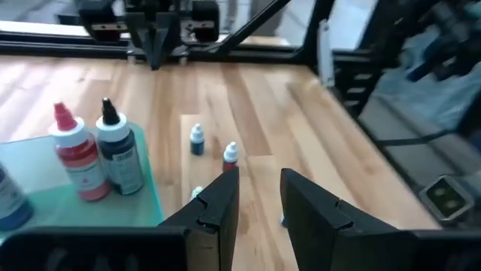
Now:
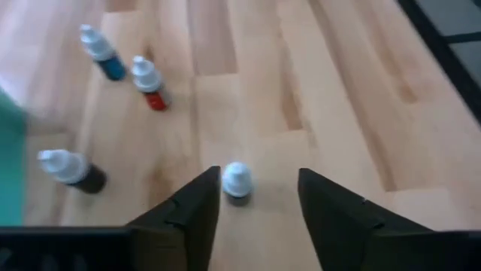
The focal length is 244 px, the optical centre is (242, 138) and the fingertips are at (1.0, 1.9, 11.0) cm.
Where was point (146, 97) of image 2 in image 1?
[223, 165]
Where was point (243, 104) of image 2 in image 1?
[279, 173]
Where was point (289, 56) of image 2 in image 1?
[300, 147]
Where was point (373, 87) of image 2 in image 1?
[349, 166]
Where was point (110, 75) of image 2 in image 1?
[196, 152]
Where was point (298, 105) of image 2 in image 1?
[310, 174]
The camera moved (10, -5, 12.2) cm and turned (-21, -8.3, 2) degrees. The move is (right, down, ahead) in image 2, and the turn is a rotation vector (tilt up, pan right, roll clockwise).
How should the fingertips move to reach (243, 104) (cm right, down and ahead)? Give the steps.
Match in image 1: (279, 173)
Lens distortion: small
Without the rotation = (279, 173) rotated by (21, 8.3, -2) degrees = (317, 80)
Shift in x = 317 - 243 = 74 px
Pixels from centre = 317 - 242 = 75 px
Depth = (focal length × move right - pixels from centre × move ahead) / shift = (244 × 10 - 75 × 12.2) / 74 = (2440 - 915) / 74 = 1525 / 74 = 20.6 cm
Right of the camera = (x - centre x) × depth / focal length = (243 - 242) × 20.6 / 244 = 0.1 cm
Down from the camera = (y - centre y) × depth / focal length = (104 - 138) × 20.6 / 244 = -2.9 cm
From the fingertips = (right, down, depth) - fingertips = (0.1, -2.9, 20.6) - (1.0, 1.9, 11.0) = (-0.9, -4.8, 9.6) cm
If I closed now, would that point be between the fingertips? no
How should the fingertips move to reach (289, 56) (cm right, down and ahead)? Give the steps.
Match in image 1: (300, 147)
Lens distortion: small
Without the rotation = (300, 147) rotated by (21, 8.3, -2) degrees = (343, 49)
Shift in x = 343 - 289 = 54 px
Pixels from centre = 343 - 242 = 101 px
Depth = (focal length × move right - pixels from centre × move ahead) / shift = (244 × 10 - 101 × 12.2) / 54 = (2440 - 1232.2) / 54 = 1207.8 / 54 = 22.4 cm
Right of the camera = (x - centre x) × depth / focal length = (289 - 242) × 22.4 / 244 = 4.3 cm
Down from the camera = (y - centre y) × depth / focal length = (56 - 138) × 22.4 / 244 = -7.5 cm
From the fingertips = (right, down, depth) - fingertips = (4.3, -7.5, 22.4) - (1.0, 1.9, 11.0) = (3.3, -9.4, 11.4) cm
If I closed now, would that point be between the fingertips? no
